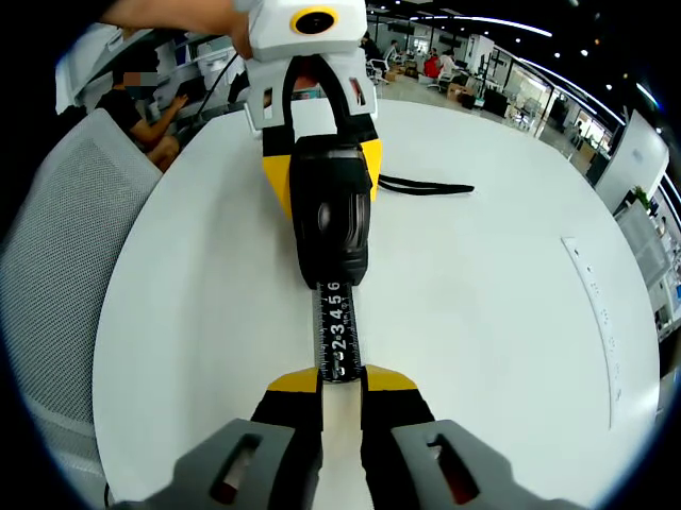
Distance of the case @ (332, 218) from the lens? [cm]
about 11.9 cm
Distance of pixel (501, 242) from the lens? [cm]
about 18.8 cm
Distance of pixel (452, 253) from the lens? [cm]
about 17.7 cm
